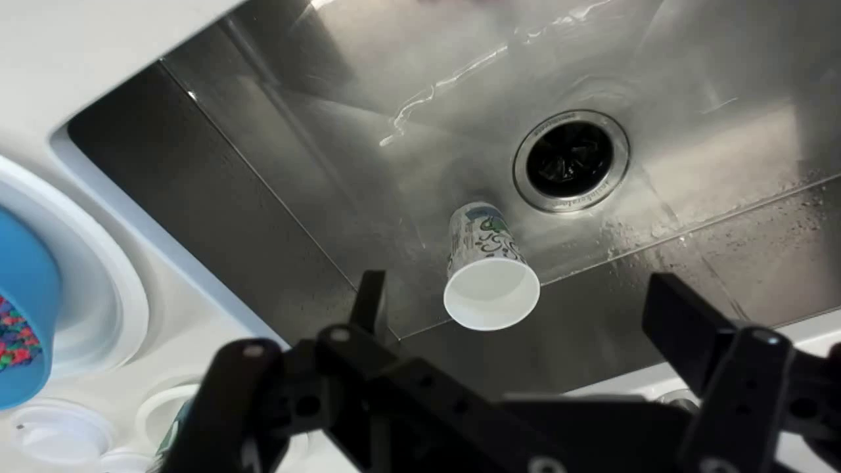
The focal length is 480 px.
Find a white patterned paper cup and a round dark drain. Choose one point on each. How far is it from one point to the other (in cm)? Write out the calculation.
White patterned paper cup: at (491, 291), depth: about 45.3 cm
Round dark drain: at (570, 155), depth: about 48.5 cm
Difference across the image: about 15.7 cm
Depth difference = 48.5 - 45.3 = 3.2 cm
Distance = sqrt(difference across the image^2 + depth difference^2) = sqrt(15.7^2 + 3.2^2) = 16.0 cm
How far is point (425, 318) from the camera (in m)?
0.605
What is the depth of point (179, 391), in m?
0.400
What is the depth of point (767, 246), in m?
0.486
